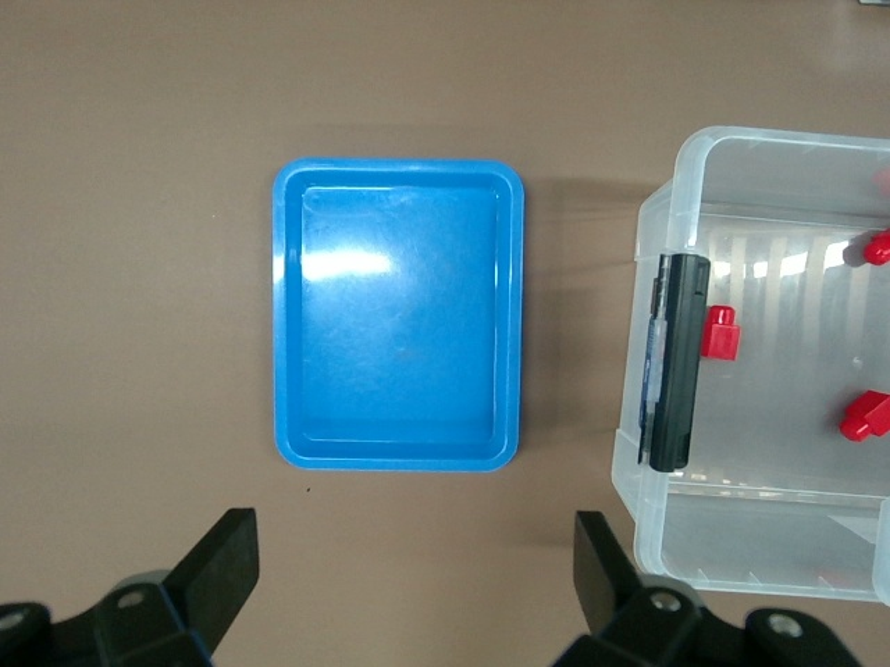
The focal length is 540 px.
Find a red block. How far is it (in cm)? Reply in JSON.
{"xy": [721, 336], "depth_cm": 56.9}
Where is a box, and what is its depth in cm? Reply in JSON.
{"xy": [776, 507], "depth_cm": 61.1}
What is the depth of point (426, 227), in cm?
59.5
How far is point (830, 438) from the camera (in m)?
0.614
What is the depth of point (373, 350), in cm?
60.4
